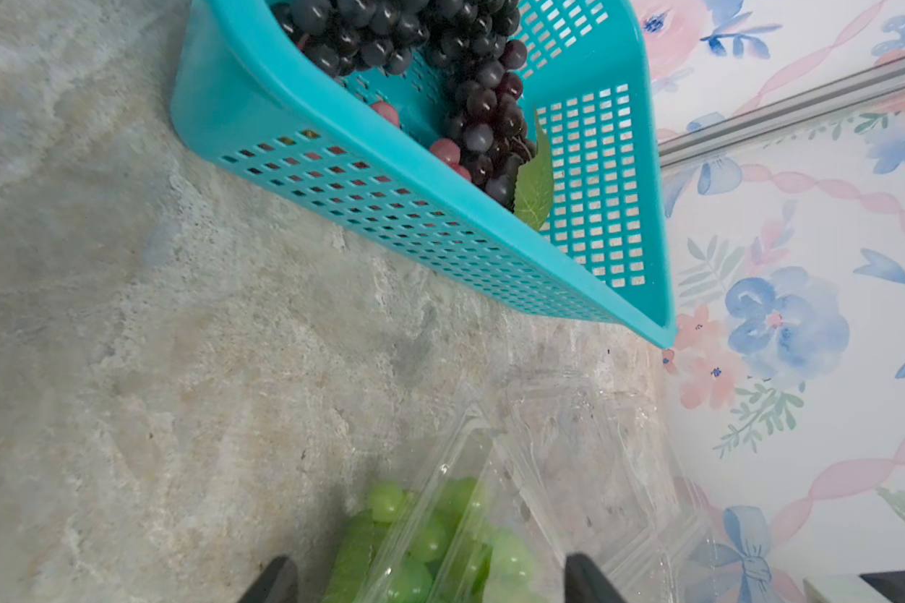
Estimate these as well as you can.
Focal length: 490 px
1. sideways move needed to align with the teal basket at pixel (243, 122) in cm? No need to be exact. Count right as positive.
-6
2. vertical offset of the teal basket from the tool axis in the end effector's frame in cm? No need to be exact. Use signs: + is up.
6
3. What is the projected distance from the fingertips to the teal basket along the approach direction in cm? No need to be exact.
10
